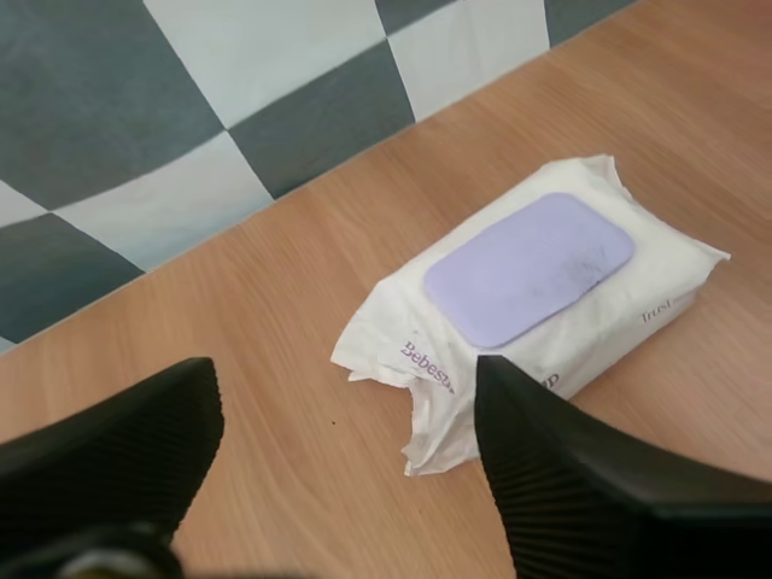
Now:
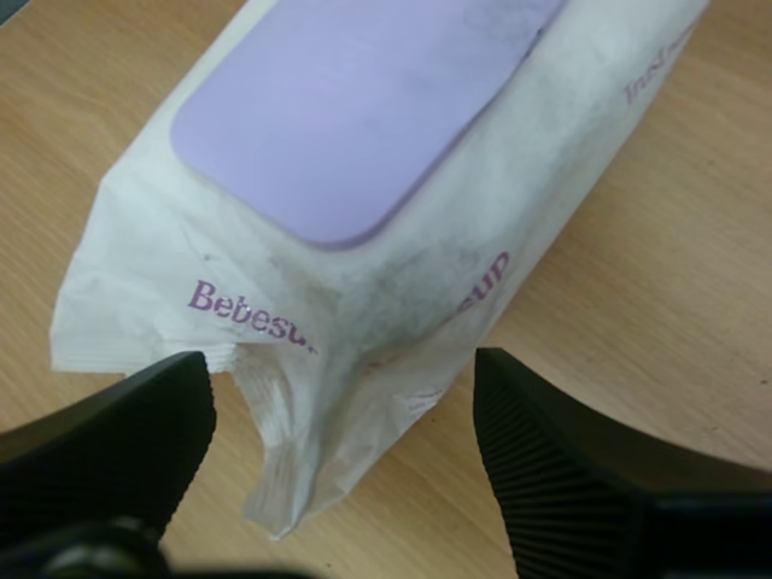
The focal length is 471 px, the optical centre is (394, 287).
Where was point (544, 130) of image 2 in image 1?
[591, 324]
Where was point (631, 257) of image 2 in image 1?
[645, 405]
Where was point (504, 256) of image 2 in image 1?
[556, 376]
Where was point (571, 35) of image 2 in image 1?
[618, 283]
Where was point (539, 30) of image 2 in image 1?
[598, 281]
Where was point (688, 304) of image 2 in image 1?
[672, 443]
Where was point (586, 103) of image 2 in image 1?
[617, 317]
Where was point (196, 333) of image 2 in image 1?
[398, 365]
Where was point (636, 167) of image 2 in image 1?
[666, 352]
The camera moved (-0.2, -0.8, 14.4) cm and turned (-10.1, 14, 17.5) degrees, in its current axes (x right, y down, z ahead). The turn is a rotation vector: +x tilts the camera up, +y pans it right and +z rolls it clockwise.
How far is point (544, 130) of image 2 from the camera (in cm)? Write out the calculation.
In image 1: (591, 324)
Lens distortion: small
Corrected for the turn = (591, 324) rotated by (10.1, -14, -17.5) degrees = (458, 201)
Parallax in x = 458 - 544 = -86 px
Pixels from centre = 458 - 394 = 64 px
Depth = (focal length * move right - pixels from centre * move ahead) / parallax = (471 * (-0.2) - 64 * 14.4) / (-86) = (-94.2 - 921.6) / (-86) = -1015.8 / (-86) = 11.8 cm
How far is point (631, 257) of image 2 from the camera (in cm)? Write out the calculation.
In image 1: (645, 405)
Lens distortion: small
Corrected for the turn = (645, 405) rotated by (10.1, -14, -17.5) degrees = (519, 258)
Parallax in x = 519 - 631 = -112 px
Pixels from centre = 519 - 394 = 125 px
Depth = (focal length * move right - pixels from centre * move ahead) / parallax = (471 * (-0.2) - 125 * 14.4) / (-112) = (-94.2 - 1800) / (-112) = -1894.2 / (-112) = 16.9 cm
